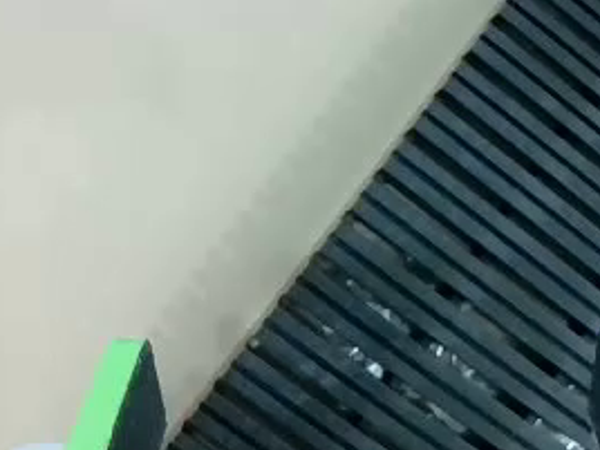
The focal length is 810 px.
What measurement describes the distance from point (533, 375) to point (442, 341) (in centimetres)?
3.1

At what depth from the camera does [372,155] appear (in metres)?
0.260

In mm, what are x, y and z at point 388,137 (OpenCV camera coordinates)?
(29, -28, 260)

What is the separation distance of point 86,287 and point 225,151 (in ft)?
0.205

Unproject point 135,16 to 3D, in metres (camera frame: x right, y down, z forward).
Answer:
(-0.055, -0.067, 0.256)

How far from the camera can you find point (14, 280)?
0.251 meters

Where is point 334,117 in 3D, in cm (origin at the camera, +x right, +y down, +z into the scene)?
(1.1, -3.5, 25.9)

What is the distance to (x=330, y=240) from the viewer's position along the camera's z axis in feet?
0.785

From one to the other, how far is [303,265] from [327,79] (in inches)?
2.48

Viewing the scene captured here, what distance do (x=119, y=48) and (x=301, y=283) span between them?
0.097 metres

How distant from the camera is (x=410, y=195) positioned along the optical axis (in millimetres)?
241

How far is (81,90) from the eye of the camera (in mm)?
254

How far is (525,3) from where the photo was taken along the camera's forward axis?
9.58 inches

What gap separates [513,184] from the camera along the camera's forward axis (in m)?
0.243

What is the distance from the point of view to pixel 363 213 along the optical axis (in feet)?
0.782

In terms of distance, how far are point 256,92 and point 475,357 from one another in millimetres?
108

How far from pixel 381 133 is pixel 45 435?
0.148 metres

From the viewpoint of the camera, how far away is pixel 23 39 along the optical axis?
25.3 centimetres
